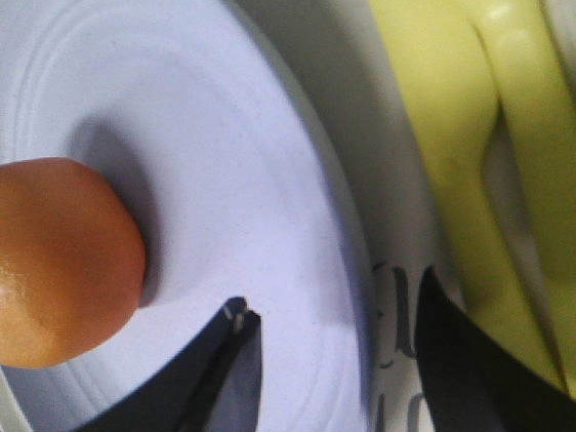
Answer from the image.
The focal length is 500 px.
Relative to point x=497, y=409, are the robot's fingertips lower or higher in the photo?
The robot's fingertips are higher in the photo.
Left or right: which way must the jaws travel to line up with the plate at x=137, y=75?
My answer: left.
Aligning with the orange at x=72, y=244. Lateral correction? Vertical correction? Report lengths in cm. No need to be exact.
It needs 8 centimetres left and 0 centimetres up.
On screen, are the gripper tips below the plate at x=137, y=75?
Yes.
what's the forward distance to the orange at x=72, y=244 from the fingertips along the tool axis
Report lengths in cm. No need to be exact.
Something like 4 centimetres.
